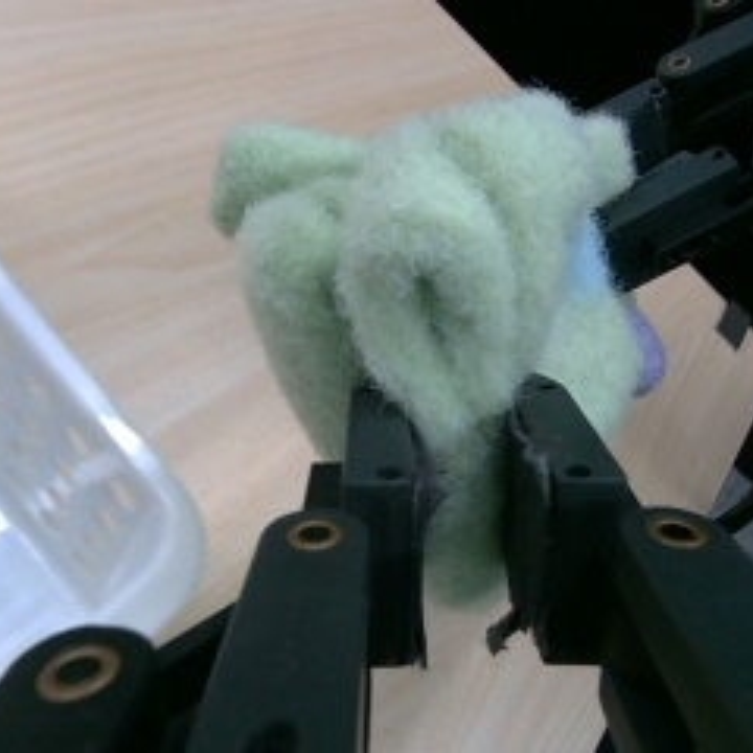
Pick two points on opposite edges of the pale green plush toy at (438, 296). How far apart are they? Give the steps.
Real size ≈ 6.9 cm
Opposite edges: (412, 118), (484, 599)
Size in pixels = √((484 − 412)² + (599 − 118)²) = 486 px
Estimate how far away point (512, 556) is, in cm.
8.9
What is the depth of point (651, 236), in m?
0.147
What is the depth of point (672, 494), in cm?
33.8
